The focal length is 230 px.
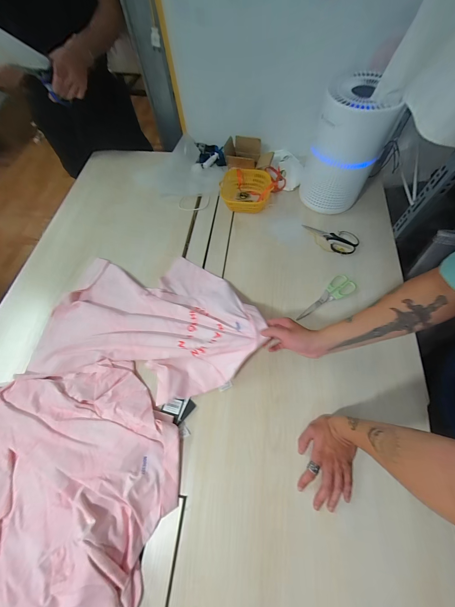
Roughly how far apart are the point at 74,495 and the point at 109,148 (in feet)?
3.96

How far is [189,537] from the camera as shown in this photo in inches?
18.24

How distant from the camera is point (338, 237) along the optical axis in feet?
2.43

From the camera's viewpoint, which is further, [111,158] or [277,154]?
[111,158]

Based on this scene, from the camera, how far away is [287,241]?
79.6cm

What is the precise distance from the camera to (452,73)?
0.45 metres

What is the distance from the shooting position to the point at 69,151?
3.282 feet

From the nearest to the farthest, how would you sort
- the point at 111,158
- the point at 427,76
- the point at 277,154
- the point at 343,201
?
1. the point at 427,76
2. the point at 343,201
3. the point at 277,154
4. the point at 111,158

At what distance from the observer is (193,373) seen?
0.59 m

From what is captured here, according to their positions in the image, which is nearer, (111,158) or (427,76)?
(427,76)

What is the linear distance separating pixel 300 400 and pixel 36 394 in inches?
24.77

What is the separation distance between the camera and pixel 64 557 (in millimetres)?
418

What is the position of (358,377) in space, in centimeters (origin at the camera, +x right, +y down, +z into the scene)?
(31.2, 17.5, 55.4)

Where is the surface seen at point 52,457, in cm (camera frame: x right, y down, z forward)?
(-37.0, 32.5, 49.5)

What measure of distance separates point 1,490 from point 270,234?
938 millimetres

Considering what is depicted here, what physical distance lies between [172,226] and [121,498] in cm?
79.4

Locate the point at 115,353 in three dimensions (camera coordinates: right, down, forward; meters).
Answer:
(-0.291, 0.129, 0.605)

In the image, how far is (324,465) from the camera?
472 mm

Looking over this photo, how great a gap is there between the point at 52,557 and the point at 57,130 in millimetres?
1273

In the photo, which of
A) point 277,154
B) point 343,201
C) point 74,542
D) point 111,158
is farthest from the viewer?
point 111,158

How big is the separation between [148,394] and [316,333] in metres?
0.42

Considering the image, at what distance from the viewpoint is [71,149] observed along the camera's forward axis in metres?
0.99

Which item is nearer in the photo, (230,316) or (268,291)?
(230,316)
